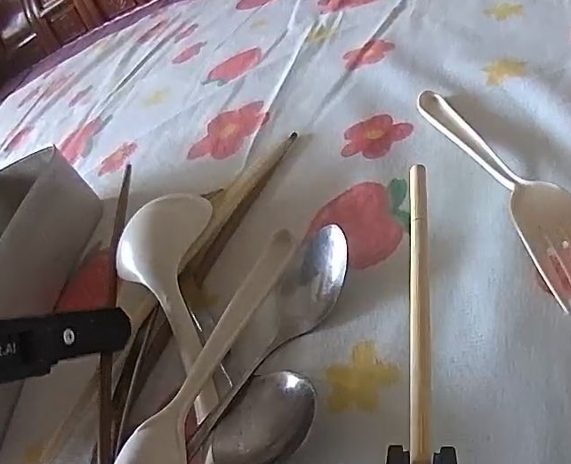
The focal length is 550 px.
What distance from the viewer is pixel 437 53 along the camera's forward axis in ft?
0.990

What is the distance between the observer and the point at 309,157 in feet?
0.916

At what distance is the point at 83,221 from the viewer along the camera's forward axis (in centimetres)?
33.3

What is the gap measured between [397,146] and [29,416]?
0.229m

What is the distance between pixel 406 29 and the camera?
340 millimetres

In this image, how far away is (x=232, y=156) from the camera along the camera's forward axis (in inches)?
12.46

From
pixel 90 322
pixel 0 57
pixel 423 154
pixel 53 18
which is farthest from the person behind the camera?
pixel 0 57

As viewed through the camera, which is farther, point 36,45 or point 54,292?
point 36,45

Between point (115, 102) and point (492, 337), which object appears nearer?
point (492, 337)

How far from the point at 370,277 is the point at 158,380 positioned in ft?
0.324

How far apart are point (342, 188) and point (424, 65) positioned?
10.3 cm

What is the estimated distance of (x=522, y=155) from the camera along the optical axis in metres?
0.214

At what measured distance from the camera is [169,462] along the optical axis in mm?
176

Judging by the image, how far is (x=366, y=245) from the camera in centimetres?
21.8

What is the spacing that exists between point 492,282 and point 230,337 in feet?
0.334

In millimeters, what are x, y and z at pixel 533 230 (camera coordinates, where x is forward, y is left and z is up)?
(163, -78, 2)

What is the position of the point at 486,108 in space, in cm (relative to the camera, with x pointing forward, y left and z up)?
(24.7, -9.3, 6.2)

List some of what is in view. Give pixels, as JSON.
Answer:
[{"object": "pale chopstick", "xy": [418, 300]}]
